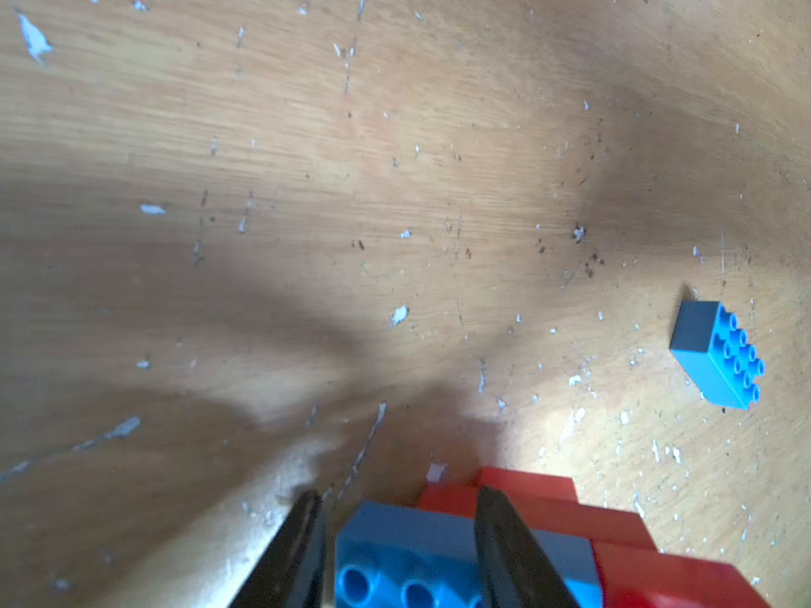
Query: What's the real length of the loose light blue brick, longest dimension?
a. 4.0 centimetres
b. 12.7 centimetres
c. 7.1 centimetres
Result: c. 7.1 centimetres
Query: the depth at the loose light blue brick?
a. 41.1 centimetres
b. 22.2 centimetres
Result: b. 22.2 centimetres
